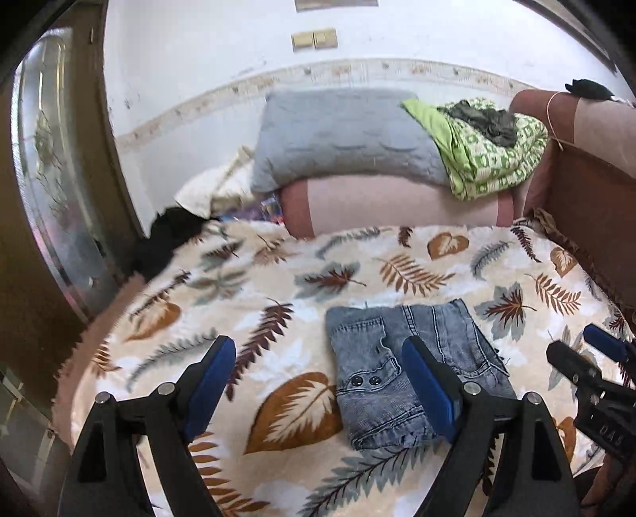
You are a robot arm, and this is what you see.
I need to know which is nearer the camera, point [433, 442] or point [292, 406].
Point [433, 442].
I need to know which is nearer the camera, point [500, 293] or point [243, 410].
Point [243, 410].
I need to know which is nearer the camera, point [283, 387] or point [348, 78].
Point [283, 387].
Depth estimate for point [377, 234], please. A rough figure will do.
About 27 in.
